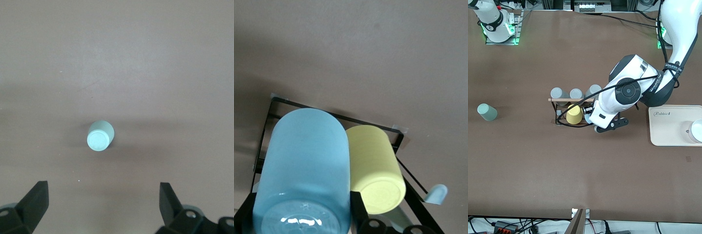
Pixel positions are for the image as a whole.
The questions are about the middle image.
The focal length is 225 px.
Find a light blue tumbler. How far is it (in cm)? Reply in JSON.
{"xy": [303, 173], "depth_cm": 12.3}
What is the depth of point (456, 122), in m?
0.40
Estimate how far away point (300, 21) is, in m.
0.30
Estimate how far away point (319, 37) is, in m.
0.32
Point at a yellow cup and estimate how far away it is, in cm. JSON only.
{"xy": [375, 169], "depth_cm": 21.5}
